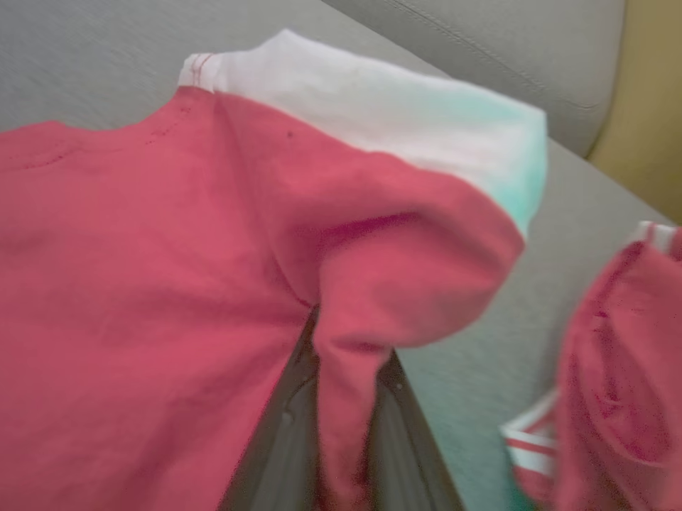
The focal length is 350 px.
Prompt: How much distance separates the camera from the spot at pixel (675,203)? Tell me briefly.
Response: Maybe 35.6 centimetres.

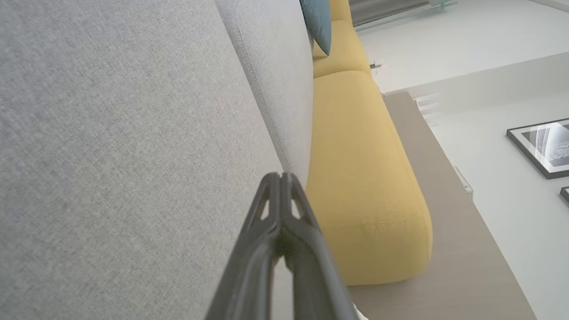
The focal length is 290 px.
Prompt: How much distance separates the camera from the spot at pixel (564,16)? Tell me briefly.
Response: Maybe 211.5 centimetres.

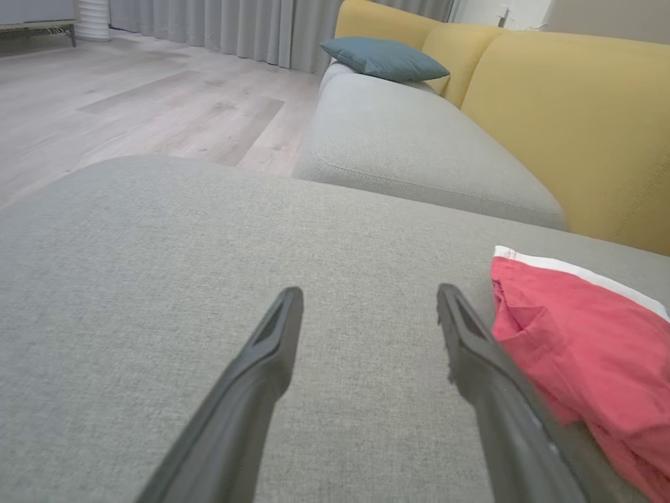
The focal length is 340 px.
Prompt: How much distance separates the camera from the spot at pixel (569,147)? Tell me briefly.
Response: Maybe 75.1 centimetres.

